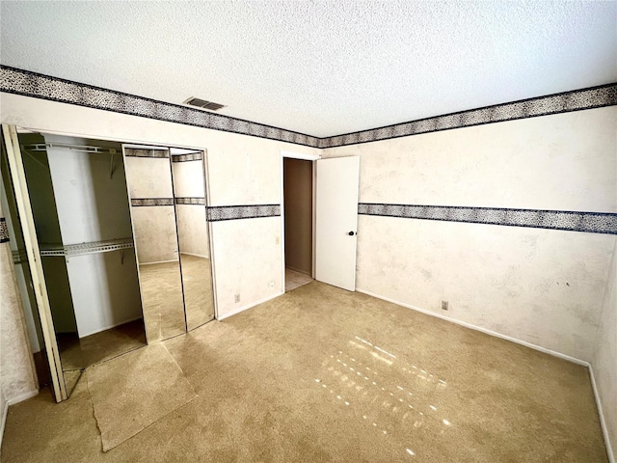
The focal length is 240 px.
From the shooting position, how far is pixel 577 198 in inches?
83.4

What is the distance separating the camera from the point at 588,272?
213 centimetres

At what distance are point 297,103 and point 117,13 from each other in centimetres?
148

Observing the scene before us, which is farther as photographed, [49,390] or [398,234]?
[398,234]

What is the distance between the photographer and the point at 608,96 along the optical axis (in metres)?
1.94

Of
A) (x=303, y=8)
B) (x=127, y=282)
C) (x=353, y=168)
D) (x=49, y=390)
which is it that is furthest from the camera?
(x=353, y=168)

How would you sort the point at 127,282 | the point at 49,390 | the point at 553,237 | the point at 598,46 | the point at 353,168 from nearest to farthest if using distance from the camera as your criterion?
1. the point at 598,46
2. the point at 49,390
3. the point at 553,237
4. the point at 127,282
5. the point at 353,168

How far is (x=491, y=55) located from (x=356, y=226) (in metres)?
2.38

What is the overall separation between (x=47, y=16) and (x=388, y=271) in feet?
12.1

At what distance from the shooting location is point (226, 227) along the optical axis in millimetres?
2912

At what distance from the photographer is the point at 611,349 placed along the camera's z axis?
1.71 meters

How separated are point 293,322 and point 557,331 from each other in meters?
2.65

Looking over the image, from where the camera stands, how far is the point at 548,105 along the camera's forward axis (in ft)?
7.14

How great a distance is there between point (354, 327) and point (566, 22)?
2.81 metres

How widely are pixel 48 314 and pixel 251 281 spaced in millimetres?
1898

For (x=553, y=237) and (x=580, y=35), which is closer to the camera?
(x=580, y=35)

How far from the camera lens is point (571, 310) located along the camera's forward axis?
2229 millimetres

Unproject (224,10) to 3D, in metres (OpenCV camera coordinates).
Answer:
(-0.41, -1.07, 1.16)

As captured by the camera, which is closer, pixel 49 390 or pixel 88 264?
pixel 49 390

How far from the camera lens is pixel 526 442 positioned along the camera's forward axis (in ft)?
5.04

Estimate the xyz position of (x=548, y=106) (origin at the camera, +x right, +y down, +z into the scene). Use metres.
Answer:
(2.17, -1.13, 2.18)

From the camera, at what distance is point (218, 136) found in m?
2.74

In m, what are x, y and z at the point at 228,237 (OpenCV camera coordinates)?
(-0.98, 0.08, 2.96)
